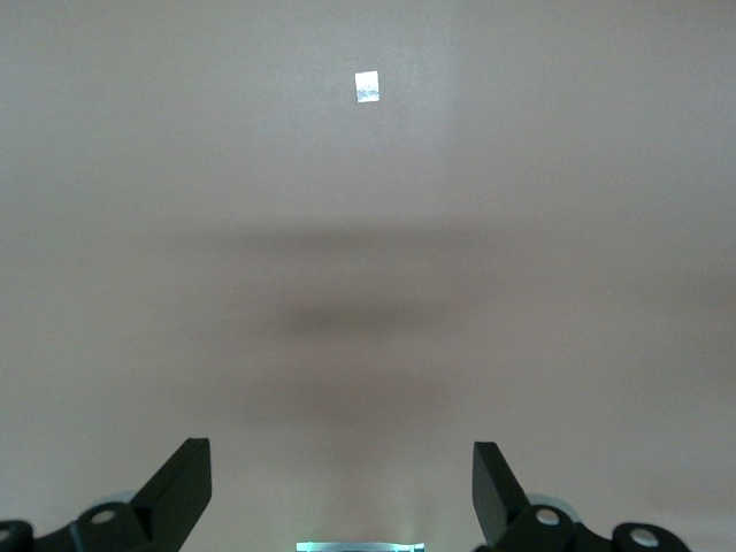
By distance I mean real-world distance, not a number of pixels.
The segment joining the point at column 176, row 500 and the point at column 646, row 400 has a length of 66.3 cm.
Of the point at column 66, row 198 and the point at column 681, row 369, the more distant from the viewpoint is the point at column 681, row 369.
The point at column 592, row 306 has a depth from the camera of 56.5 cm.
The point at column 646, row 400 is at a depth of 61.2 cm.
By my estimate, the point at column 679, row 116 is 49.3 cm from the camera.
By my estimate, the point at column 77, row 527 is 10.0 cm from the camera.
